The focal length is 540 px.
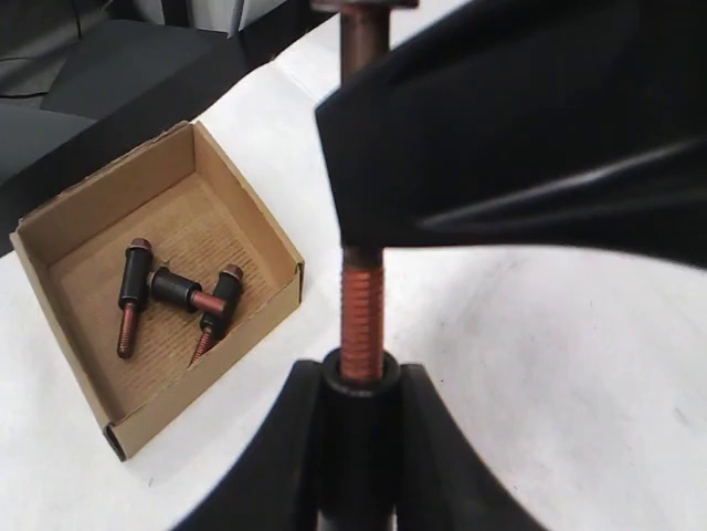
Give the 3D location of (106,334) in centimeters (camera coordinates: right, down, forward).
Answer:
(-15.7, 5.9, 34.8)

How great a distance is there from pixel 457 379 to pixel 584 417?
0.262ft

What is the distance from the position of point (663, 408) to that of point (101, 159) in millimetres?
430

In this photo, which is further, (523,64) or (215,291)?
(215,291)

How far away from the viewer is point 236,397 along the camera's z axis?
1.081 ft

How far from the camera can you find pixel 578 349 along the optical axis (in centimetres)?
36.6

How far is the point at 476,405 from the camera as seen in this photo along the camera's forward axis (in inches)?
13.36

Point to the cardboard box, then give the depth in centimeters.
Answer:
[249,209], 37.9 centimeters

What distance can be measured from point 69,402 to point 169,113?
0.799 feet

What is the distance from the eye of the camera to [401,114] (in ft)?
0.273

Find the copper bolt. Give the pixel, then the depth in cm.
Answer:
(360, 300), 9.9 cm

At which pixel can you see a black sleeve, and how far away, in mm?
(356, 455), 100 mm

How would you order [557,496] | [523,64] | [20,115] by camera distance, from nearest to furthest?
1. [523,64]
2. [557,496]
3. [20,115]

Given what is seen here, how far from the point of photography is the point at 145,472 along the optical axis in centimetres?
30.4

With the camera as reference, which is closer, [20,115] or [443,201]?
[443,201]

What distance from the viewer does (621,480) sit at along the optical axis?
1.049 ft

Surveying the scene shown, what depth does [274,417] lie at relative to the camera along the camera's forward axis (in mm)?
94

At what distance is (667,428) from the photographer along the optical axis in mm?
338

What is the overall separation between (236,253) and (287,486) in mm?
319

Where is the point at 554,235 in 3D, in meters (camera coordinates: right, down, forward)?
(0.031, -0.001, 0.085)
